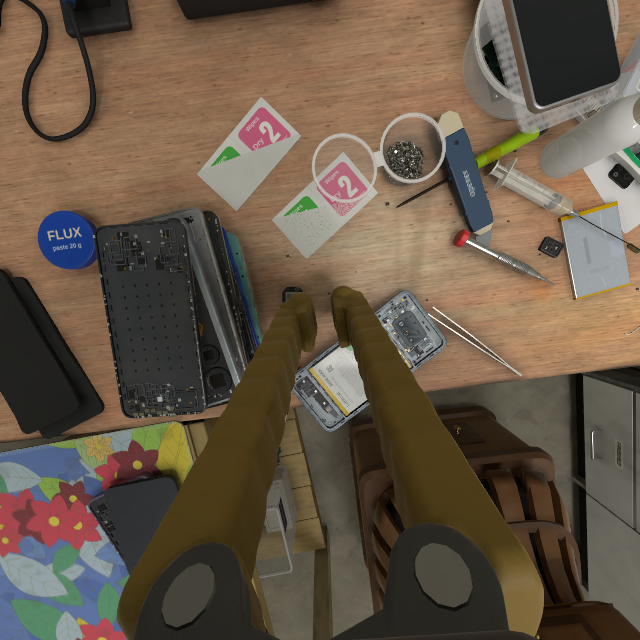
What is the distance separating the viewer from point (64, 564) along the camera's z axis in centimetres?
31.9

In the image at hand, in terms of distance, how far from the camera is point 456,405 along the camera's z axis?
3.437 feet

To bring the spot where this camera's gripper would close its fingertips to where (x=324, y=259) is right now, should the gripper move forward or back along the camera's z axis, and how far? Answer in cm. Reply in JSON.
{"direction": "forward", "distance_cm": 4.9}

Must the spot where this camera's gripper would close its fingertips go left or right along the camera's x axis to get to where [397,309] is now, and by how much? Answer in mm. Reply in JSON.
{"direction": "right", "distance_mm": 76}

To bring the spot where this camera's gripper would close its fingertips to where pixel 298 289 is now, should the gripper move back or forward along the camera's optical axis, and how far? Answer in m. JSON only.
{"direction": "forward", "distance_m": 0.049}

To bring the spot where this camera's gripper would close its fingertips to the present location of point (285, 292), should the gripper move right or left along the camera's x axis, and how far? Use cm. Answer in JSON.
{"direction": "left", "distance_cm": 3.9}

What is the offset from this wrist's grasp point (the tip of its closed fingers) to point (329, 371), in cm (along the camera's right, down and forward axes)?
(0.7, 5.8, 5.3)

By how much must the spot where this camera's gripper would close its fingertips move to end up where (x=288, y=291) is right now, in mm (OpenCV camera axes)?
(-35, -24, 49)

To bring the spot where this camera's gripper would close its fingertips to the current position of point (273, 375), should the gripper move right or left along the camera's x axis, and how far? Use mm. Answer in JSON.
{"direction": "left", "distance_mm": 25}

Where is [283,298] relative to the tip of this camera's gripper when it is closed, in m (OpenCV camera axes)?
(-0.041, -0.017, 0.052)

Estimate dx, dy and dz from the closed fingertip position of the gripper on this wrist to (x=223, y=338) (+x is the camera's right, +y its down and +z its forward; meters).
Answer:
(-0.087, 0.021, 0.005)

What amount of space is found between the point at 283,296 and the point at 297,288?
0.055 feet

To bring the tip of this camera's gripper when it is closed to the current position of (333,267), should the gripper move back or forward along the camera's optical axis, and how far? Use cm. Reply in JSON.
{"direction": "forward", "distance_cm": 5.0}

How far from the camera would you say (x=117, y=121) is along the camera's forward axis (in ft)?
0.883

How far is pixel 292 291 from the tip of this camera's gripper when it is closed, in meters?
0.063

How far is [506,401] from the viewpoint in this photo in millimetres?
1045

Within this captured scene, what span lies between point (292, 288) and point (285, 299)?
0.013m

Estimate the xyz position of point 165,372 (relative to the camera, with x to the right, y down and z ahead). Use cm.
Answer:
(-13.3, 4.5, 23.8)

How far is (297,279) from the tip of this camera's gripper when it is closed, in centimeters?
6.9
